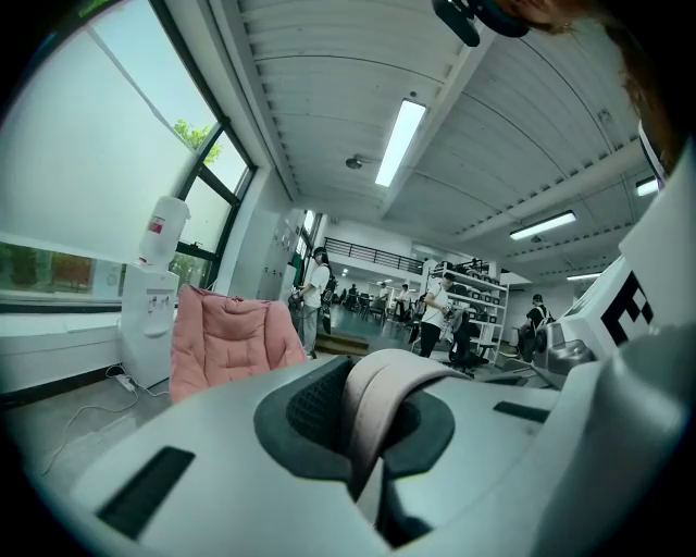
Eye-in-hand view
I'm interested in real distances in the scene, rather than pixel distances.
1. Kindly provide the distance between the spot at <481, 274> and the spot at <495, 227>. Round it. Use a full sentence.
The distance from the spot at <481, 274> to the spot at <495, 227> is 1.2 meters.
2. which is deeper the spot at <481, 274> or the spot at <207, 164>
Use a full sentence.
When the spot at <481, 274> and the spot at <207, 164> are compared by camera distance, the farther is the spot at <481, 274>.
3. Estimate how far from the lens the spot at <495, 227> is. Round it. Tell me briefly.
The spot at <495, 227> is at a depth of 2.3 meters.
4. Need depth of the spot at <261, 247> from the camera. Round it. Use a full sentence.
The distance from the camera to the spot at <261, 247> is 2.0 meters.
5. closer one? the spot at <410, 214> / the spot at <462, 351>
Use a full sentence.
Of the spot at <410, 214> and the spot at <462, 351>, the shallower in depth is the spot at <462, 351>.
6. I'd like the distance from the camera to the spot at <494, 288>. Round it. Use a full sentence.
From where the picture was taken, the spot at <494, 288> is about 3.1 meters away.
